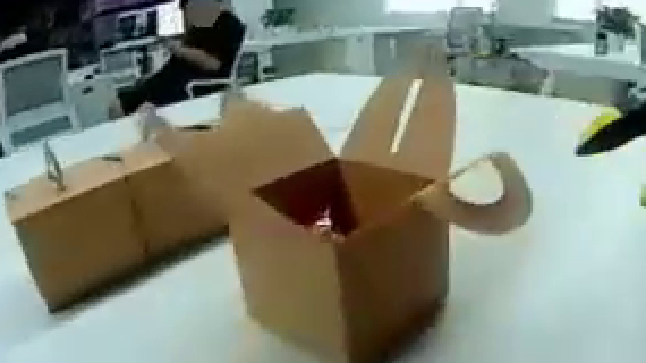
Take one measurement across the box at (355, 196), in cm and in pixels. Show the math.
Physical size ~ 14.8 cm
Opposite edges: (236, 261), (451, 144)
Apparent size = sqrt((451 - 236)**2 + (261 - 144)**2) = 245 px
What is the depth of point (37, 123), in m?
2.044
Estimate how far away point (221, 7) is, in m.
2.421
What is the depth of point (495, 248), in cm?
37.4
